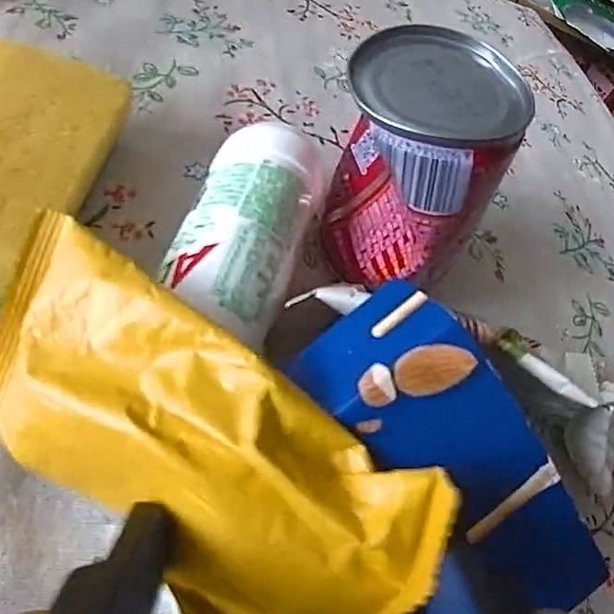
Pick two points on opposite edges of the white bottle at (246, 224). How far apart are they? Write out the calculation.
Actual size ≈ 3.3 cm
Edges: (196, 201), (301, 251)
Apparent size = √((301 - 196)² + (251 - 201)²) = 116 px
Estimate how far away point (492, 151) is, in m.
0.126
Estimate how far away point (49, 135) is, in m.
0.143
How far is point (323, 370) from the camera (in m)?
0.124
